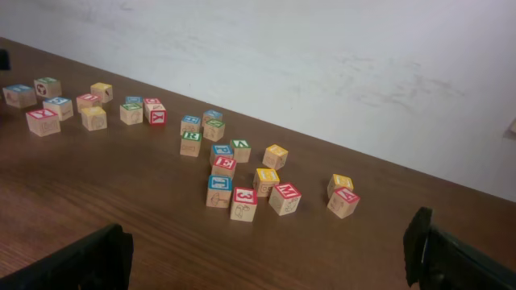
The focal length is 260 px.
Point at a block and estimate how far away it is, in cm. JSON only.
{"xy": [244, 204], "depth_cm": 32.8}
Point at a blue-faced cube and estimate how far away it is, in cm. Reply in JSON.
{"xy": [18, 93], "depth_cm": 45.1}
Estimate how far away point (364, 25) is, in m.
0.506
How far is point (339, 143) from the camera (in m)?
0.616
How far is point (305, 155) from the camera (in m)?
0.541
